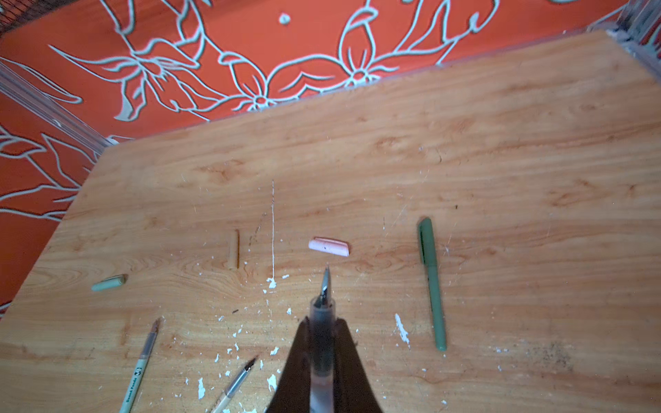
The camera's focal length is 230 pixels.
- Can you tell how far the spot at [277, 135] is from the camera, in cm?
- Approximately 47.4 cm
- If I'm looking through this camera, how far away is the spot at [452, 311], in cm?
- Approximately 25.5 cm
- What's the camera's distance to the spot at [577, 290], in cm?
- Approximately 23.5 cm
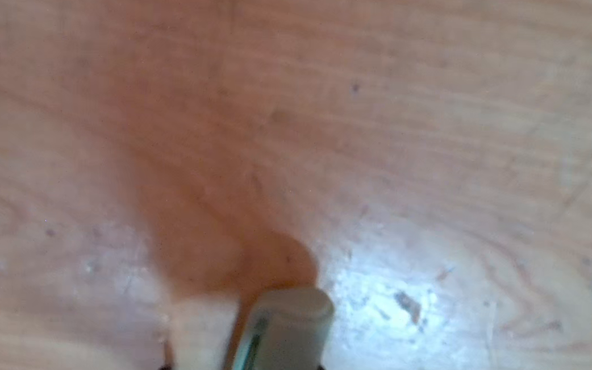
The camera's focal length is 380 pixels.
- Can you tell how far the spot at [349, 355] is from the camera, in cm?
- Approximately 9.8 cm
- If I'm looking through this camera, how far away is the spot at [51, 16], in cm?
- Approximately 5.9 cm
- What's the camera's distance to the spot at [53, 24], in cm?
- Approximately 6.0 cm
